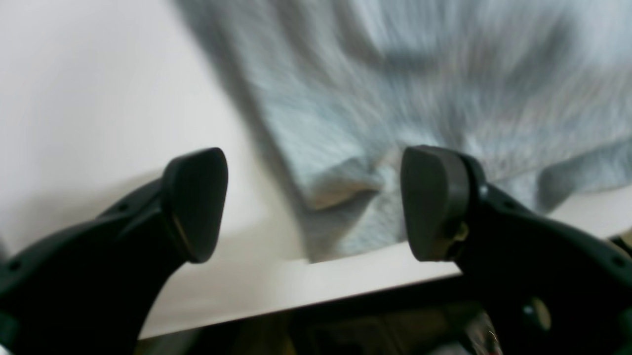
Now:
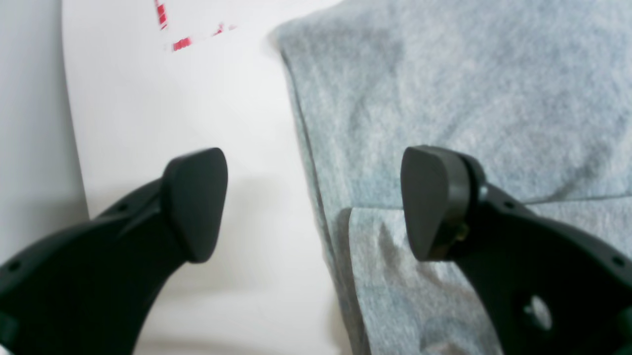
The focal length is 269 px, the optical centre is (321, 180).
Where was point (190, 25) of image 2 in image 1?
out of view
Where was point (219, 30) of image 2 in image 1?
out of view
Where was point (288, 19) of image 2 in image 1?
out of view
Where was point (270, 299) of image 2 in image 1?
hidden
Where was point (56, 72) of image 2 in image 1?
out of view
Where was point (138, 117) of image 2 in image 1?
out of view
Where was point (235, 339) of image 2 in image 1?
hidden
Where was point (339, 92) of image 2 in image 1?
out of view
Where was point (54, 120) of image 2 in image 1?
out of view
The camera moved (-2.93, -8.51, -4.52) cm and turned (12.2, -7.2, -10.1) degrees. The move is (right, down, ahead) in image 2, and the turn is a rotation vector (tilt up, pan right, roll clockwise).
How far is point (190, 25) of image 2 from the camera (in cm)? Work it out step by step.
Same point in image 1: out of view, so can't triangulate
Estimated depth ≈ 25.2 cm
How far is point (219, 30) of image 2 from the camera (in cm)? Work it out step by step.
Same point in image 1: out of view, so can't triangulate
Estimated depth ≈ 24.2 cm
